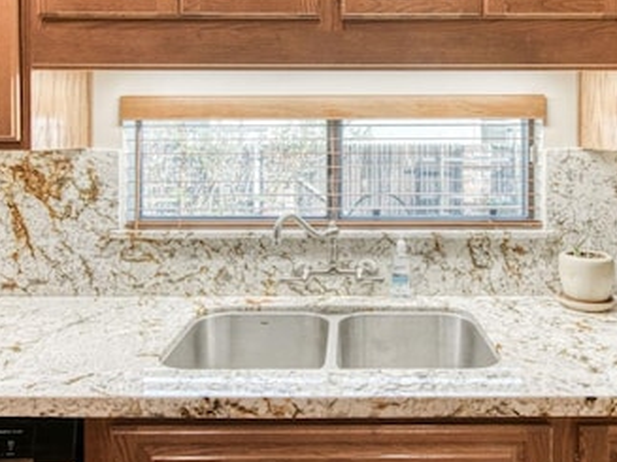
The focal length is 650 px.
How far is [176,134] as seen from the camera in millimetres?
2056

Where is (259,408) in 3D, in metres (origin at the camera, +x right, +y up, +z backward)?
(-0.09, -0.33, -1.26)

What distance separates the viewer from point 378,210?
6.65ft

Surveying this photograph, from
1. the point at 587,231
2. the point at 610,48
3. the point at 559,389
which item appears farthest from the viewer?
the point at 587,231

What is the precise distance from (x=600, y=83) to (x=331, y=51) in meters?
0.77

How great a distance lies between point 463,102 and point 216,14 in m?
0.78

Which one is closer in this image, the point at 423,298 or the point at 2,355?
the point at 2,355

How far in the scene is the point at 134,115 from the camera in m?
2.01

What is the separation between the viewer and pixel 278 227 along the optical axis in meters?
1.92

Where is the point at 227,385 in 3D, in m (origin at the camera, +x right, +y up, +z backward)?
(-0.15, -0.30, -1.30)

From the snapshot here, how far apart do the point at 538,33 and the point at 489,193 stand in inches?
22.8

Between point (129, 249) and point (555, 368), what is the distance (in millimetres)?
1306

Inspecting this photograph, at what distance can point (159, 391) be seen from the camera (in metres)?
1.30

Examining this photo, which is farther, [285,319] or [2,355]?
[285,319]

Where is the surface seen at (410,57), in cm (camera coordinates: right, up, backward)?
(26, 44, -158)

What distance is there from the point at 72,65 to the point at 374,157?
2.90ft

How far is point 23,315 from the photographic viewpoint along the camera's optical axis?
1871 mm

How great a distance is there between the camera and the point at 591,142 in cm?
179

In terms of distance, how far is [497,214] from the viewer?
1.98 meters

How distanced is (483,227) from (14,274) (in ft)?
4.72

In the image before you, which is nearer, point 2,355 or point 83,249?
point 2,355

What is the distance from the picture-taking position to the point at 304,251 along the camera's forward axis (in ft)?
6.61

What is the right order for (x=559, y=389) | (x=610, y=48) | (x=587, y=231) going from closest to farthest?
(x=559, y=389), (x=610, y=48), (x=587, y=231)
